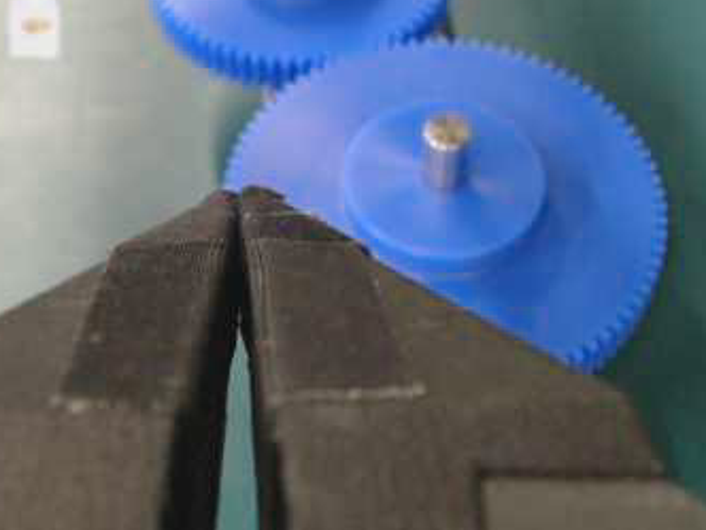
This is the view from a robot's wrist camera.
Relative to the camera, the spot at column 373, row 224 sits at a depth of 363 millimeters.
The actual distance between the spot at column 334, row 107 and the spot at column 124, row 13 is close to 130 millimeters.
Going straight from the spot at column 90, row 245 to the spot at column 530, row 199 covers 147 millimeters.
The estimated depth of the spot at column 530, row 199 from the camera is 366 millimeters.
